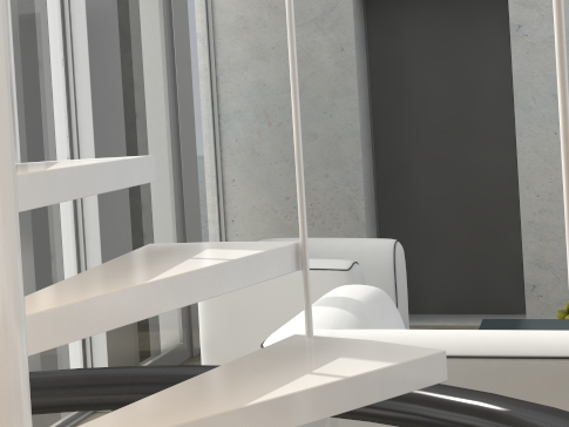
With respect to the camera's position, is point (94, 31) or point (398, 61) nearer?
point (94, 31)

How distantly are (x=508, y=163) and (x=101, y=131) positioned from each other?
2.83 meters

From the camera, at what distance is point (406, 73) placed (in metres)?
6.57

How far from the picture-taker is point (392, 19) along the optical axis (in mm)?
6559

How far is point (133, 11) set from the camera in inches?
203

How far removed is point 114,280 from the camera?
179 cm

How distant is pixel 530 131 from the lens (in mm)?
6079

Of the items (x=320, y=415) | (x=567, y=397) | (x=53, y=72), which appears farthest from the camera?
(x=53, y=72)

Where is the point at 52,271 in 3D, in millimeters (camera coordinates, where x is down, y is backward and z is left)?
(250, -4433, 998)

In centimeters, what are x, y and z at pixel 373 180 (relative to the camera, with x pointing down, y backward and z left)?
(-22, -670, -56)

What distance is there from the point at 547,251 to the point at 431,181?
0.86 meters

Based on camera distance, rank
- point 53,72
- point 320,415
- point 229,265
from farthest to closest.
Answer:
point 53,72
point 229,265
point 320,415

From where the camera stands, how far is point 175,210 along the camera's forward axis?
561 cm

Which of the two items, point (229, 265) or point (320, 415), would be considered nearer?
point (320, 415)

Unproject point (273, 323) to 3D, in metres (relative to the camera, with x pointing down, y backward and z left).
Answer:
(0.43, -4.18, 0.04)

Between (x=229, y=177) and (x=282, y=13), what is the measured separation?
1080 millimetres

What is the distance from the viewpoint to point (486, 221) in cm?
654

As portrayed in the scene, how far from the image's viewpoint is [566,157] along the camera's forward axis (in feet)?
5.62

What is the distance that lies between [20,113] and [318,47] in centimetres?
275

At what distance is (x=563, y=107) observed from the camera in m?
1.71

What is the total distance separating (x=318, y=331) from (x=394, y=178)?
159 inches

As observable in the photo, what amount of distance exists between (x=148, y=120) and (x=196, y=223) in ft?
2.63

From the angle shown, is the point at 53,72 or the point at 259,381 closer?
the point at 259,381
